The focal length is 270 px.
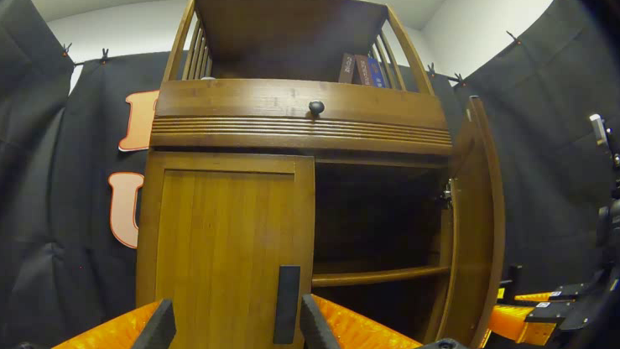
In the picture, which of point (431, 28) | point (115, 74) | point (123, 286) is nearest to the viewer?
point (123, 286)

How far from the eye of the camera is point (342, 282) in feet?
1.295

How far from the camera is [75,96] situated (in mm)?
791

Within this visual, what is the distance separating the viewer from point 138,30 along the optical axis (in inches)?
62.31

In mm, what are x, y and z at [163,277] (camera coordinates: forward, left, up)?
(333, 212, -180)

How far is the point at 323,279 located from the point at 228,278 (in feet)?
0.479

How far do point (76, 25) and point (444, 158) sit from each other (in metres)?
2.987

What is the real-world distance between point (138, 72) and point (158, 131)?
0.823 meters

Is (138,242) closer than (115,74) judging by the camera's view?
Yes

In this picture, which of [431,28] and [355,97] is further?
[431,28]

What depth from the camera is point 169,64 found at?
0.457 m

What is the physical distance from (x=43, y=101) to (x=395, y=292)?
55.06 inches

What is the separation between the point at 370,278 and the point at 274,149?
285 millimetres

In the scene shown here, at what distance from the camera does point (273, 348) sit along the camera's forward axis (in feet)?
1.111

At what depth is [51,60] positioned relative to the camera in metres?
0.613

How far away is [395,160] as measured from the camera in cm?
46.3

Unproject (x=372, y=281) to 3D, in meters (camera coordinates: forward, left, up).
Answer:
(0.404, -0.114, -0.193)

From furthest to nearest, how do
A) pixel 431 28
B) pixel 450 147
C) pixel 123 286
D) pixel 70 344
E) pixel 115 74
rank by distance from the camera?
pixel 431 28, pixel 115 74, pixel 123 286, pixel 450 147, pixel 70 344

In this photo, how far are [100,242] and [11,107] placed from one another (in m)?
0.668

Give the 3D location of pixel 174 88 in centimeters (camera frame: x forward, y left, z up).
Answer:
(42.4, 24.0, 18.5)

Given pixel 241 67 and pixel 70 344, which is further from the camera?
pixel 241 67

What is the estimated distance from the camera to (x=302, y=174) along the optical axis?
1.380 feet

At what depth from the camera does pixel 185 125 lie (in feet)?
1.317
